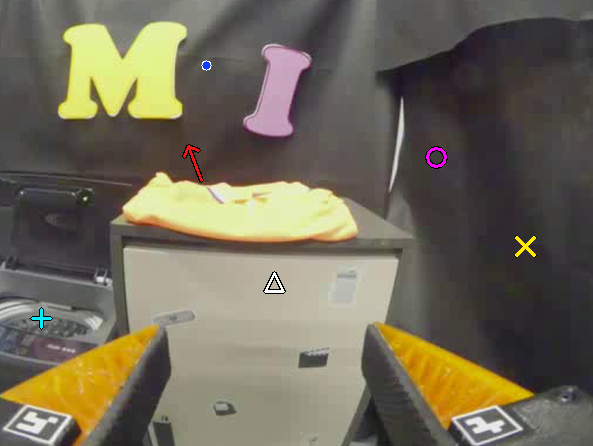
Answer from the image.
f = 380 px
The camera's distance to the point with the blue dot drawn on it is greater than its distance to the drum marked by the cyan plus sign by 0.251 m.
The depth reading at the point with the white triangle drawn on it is 0.461 m.
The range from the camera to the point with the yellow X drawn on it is 0.621 m.
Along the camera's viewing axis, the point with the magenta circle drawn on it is 0.870 m out.
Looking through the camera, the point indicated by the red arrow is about 0.978 m away.
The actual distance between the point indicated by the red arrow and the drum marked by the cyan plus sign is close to 0.642 m.
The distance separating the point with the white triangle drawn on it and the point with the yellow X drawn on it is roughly 0.491 m.
